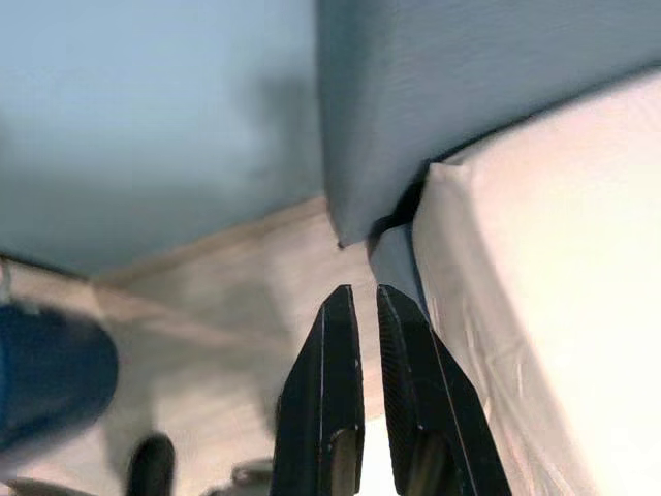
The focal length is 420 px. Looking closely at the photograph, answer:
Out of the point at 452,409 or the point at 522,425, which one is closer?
the point at 452,409

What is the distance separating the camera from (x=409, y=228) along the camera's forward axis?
53.9 centimetres

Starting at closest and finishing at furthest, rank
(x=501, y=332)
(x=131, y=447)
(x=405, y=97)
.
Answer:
1. (x=405, y=97)
2. (x=501, y=332)
3. (x=131, y=447)

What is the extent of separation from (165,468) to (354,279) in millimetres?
412

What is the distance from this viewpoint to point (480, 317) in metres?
0.373

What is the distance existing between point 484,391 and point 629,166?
226 millimetres

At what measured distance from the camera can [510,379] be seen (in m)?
0.351

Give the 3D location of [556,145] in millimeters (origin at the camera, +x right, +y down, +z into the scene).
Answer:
(185, -81, 345)

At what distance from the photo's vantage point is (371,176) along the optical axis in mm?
401

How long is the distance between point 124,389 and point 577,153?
0.703 meters

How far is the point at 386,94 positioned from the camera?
0.908 ft

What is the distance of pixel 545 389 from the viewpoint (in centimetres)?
31.5

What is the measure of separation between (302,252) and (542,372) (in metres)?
0.465

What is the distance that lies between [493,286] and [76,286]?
0.675 meters

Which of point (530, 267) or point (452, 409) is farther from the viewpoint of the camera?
point (530, 267)

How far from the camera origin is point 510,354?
34.7 cm

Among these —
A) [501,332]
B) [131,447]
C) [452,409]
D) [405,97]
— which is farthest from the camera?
[131,447]

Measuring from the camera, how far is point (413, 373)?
0.076 metres

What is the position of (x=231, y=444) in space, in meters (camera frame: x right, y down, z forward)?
(-0.156, 0.315, 0.657)

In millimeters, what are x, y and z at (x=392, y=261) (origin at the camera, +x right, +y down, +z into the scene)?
(83, 24, 566)

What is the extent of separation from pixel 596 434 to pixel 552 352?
0.058 m

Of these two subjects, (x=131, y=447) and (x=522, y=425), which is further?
(x=131, y=447)

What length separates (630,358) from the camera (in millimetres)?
291
